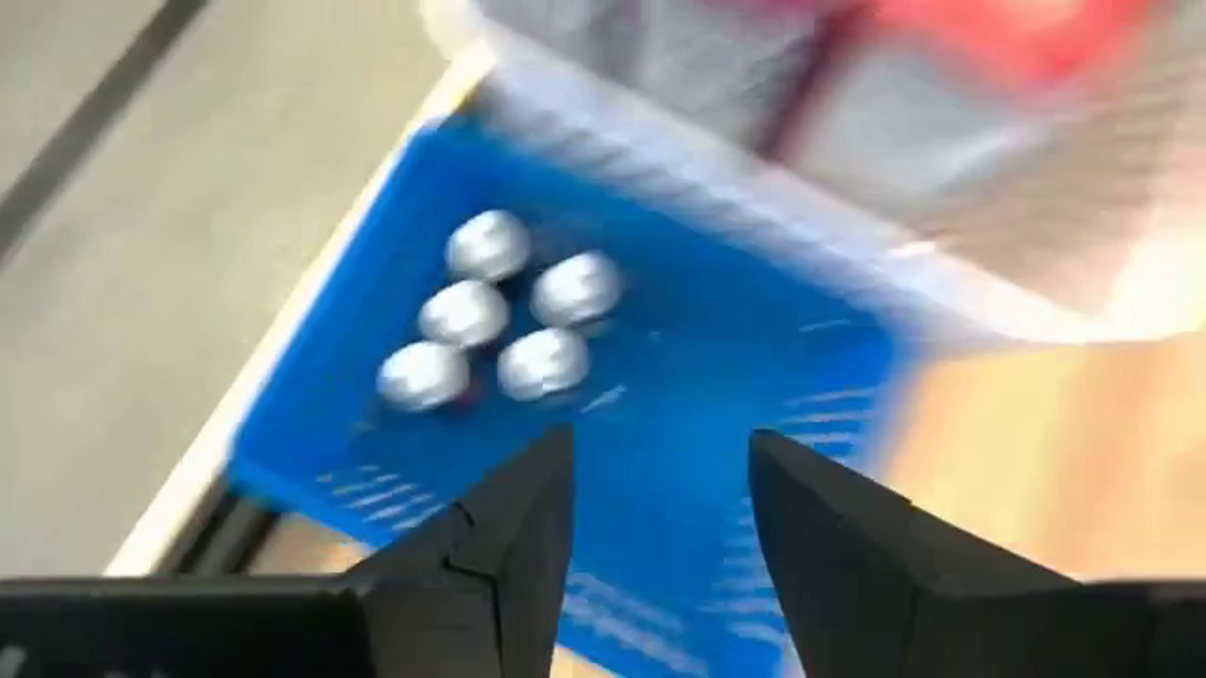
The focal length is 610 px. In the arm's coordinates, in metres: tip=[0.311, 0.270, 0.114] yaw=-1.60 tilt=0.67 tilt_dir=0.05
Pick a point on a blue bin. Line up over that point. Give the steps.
Blue bin: at (735, 351)
Spot straight below the gripper: (658, 494)
Offset right in the picture ≈ 0.028 m
Offset up in the picture ≈ 0.048 m
Picture right, in the arm's axes = (cos(yaw), sin(yaw)) = (cos(-1.60), sin(-1.60)) = (-0.029, -1.000)
Picture up, in the arm's axes = (-sin(yaw), cos(yaw)) = (1.000, -0.029)
Move = offset right * picture right + offset up * picture up = 0.028 * (-0.029, -1.000) + 0.048 * (1.000, -0.029) = (0.047, -0.029) m
Target = tip + move = (0.311, 0.270) + (0.047, -0.029) = (0.358, 0.241) m
Distance to move = sqrt(0.047^2 + (-0.029)^2) = 0.055 m
Already lined up (within 0.02 m)? 0.055 >= 0.02, so no
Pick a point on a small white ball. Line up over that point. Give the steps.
Small white ball: at (424, 370)
Spot straight below the gripper: (658, 494)
Offset right in the picture ≈ -0.065 m
Offset up in the picture ≈ 0.031 m
Picture right, in the arm's axes = (cos(yaw), sin(yaw)) = (cos(-1.60), sin(-1.60)) = (-0.029, -1.000)
Picture up, in the arm's axes = (-sin(yaw), cos(yaw)) = (1.000, -0.029)
Move = offset right * picture right + offset up * picture up = -0.065 * (-0.029, -1.000) + 0.031 * (1.000, -0.029) = (0.033, 0.064) m
Target = tip + move = (0.311, 0.270) + (0.033, 0.064) = (0.344, 0.334) m
Distance to move = sqrt(0.033^2 + 0.064^2) = 0.072 m
Already lined up (within 0.02 m)? 0.072 >= 0.02, so no
